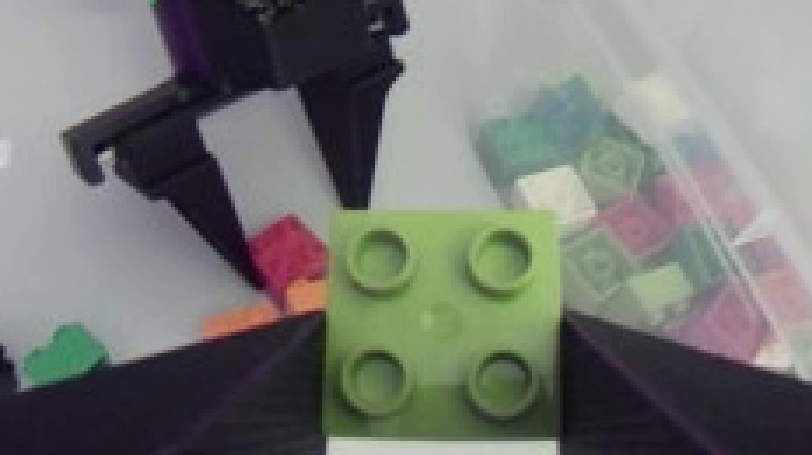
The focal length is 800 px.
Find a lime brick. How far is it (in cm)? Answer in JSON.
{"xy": [453, 327], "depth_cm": 9.7}
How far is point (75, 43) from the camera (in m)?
0.43
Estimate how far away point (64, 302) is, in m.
0.32
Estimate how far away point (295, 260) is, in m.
0.34
